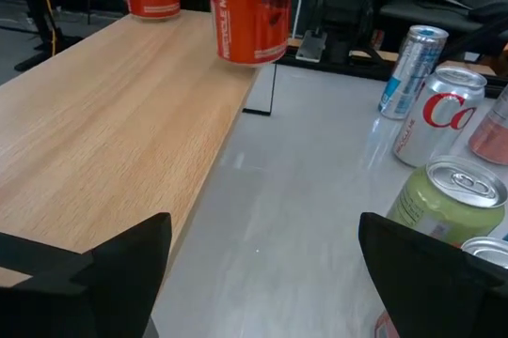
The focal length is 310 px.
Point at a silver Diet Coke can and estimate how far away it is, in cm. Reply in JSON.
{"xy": [450, 99], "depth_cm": 34.5}
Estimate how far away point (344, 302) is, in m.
0.274
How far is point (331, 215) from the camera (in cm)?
34.9
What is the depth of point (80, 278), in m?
0.061
